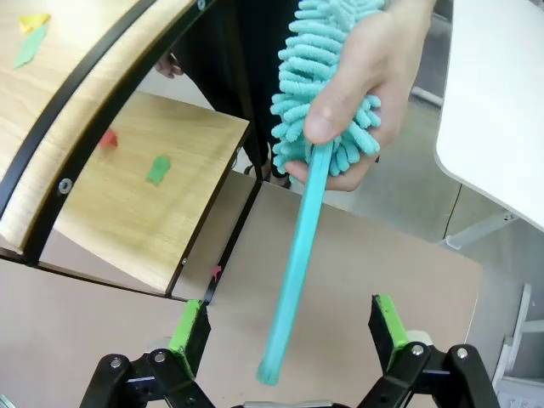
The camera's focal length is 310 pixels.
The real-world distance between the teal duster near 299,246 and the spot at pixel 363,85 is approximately 3.6 inches.
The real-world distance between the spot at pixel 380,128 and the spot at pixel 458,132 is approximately 14.8 inches.
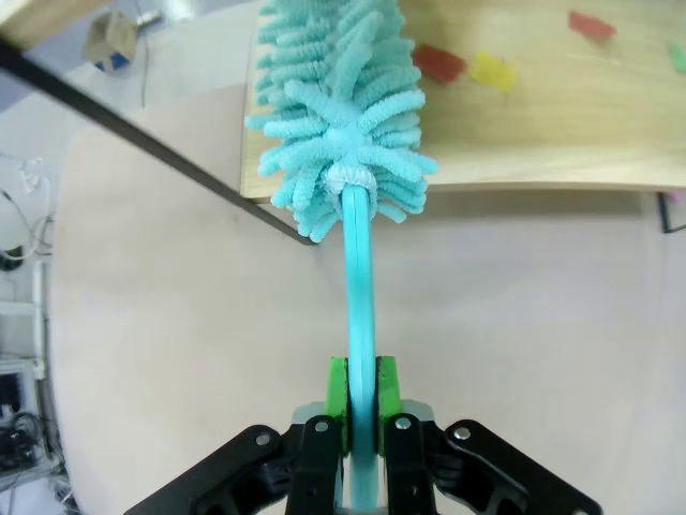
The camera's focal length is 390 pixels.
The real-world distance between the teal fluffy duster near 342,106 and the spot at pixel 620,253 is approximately 12.3 inches.
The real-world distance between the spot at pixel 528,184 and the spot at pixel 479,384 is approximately 8.3 inches.
